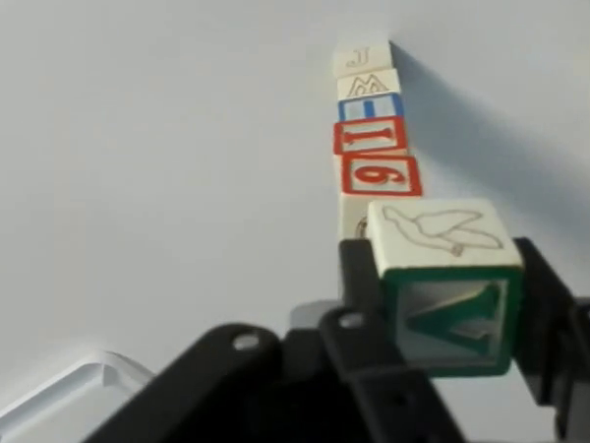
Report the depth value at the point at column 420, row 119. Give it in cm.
41 cm
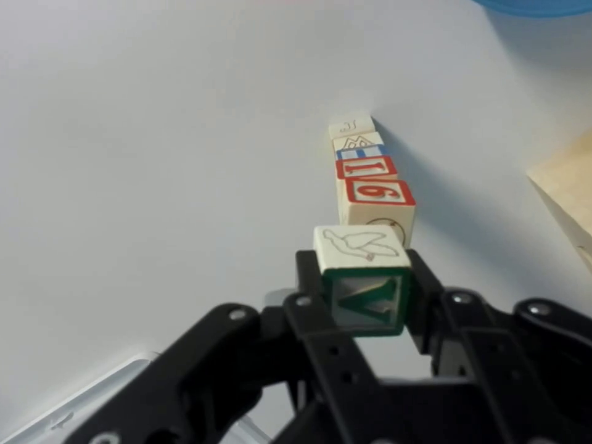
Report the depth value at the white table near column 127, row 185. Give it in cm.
36 cm
